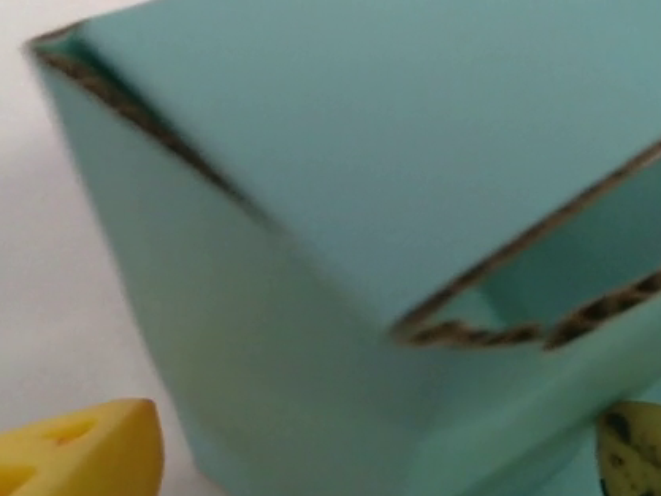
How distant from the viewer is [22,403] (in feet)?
0.42

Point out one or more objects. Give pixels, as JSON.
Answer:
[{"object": "paper box", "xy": [427, 119]}]

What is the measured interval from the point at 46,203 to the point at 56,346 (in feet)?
0.11

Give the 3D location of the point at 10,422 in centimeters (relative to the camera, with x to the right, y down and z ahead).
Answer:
(-6.2, 3.3, 12.6)

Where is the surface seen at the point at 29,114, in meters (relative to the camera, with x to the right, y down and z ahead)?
(-0.075, -0.033, 0.157)

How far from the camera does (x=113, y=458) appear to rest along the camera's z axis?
84 mm

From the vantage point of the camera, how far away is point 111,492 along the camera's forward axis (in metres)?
0.08

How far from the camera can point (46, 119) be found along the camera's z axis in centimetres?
15.7

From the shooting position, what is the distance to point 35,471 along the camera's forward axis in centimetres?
7.5

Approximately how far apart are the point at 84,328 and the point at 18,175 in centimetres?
4.2

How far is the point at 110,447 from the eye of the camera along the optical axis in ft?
0.27

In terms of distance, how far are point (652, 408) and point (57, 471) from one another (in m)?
0.07

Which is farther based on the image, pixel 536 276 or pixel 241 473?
pixel 536 276

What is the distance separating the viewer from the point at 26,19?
170 mm

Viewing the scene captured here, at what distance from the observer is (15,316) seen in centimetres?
13.5
